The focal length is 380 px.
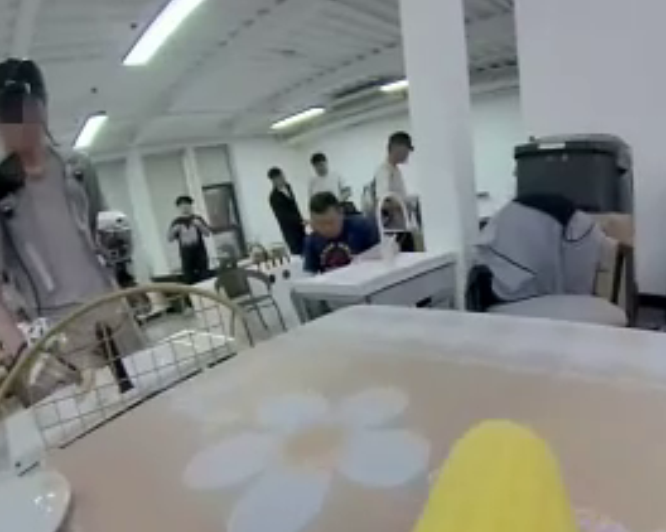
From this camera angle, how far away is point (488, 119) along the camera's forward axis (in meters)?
4.709

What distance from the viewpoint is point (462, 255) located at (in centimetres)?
193.8

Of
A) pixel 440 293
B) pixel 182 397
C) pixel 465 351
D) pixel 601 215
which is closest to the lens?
pixel 465 351

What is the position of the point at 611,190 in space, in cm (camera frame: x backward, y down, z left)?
(-149.2, -43.7, -123.4)

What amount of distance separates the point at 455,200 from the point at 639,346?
171.2 cm

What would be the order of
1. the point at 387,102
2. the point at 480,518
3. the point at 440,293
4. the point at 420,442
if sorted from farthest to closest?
1. the point at 387,102
2. the point at 440,293
3. the point at 420,442
4. the point at 480,518

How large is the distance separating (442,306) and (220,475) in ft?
5.922

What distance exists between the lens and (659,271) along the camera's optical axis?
1.785 metres

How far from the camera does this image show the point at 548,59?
215.8cm

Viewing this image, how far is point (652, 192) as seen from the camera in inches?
70.28

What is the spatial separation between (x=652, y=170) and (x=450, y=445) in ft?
8.055

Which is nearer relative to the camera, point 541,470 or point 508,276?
point 541,470

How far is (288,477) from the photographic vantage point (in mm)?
226

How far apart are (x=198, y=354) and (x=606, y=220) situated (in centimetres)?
161.7

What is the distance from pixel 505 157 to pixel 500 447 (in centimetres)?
521.9

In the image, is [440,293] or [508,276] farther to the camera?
[440,293]

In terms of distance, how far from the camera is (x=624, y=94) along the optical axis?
184.4cm

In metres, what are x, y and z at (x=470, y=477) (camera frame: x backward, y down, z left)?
(-0.085, 0.056, -0.034)

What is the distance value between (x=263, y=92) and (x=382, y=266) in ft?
14.015

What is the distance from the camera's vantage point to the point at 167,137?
5.886 meters

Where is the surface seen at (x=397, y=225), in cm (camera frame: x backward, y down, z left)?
(-180.9, -19.2, -28.9)

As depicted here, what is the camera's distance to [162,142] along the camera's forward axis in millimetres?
5885
